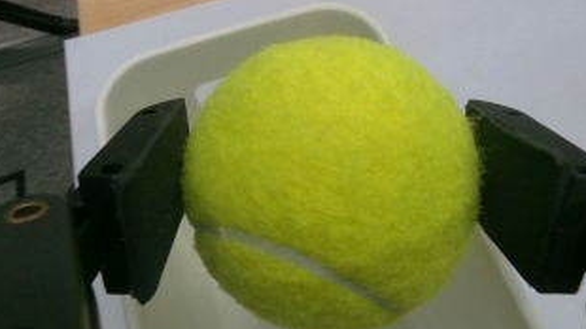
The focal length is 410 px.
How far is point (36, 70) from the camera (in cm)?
114.0
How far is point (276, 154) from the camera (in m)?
0.08
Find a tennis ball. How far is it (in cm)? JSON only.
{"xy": [329, 174], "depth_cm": 7.8}
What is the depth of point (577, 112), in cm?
22.2
